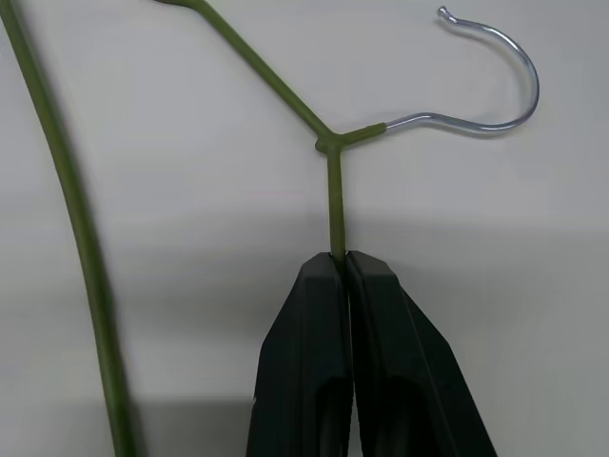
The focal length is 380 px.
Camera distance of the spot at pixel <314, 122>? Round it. 11 cm.
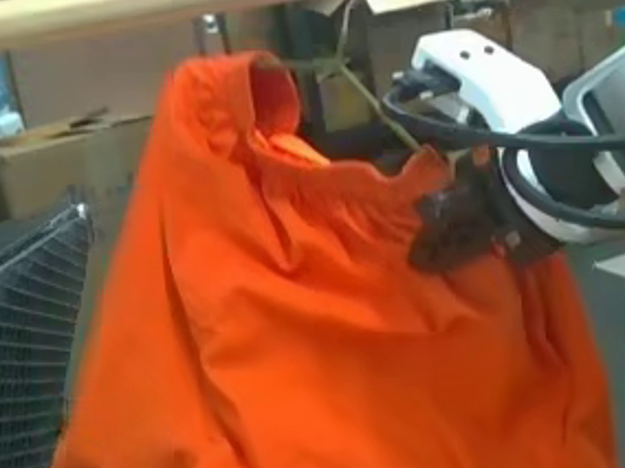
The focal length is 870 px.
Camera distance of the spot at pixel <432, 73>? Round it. 41 cm.
